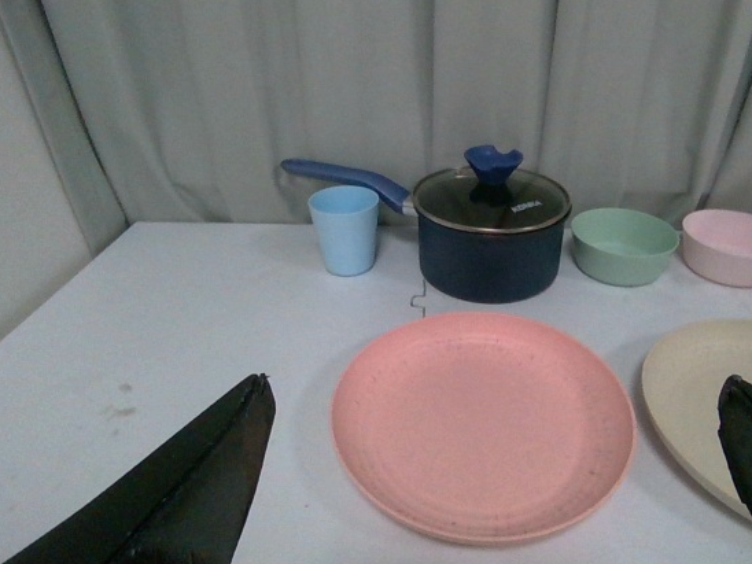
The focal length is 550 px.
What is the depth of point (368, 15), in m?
0.56
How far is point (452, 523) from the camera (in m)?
0.36
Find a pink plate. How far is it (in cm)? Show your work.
Location: (482, 427)
Endpoints: (332, 428), (634, 428)
Apparent span = 634 − 332 = 302 px
Physical span ≈ 22.1 cm
Distance = focal length × physical span ÷ apparent span = 550 × 22.1 ÷ 302 = 40.2 cm
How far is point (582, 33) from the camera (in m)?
0.55
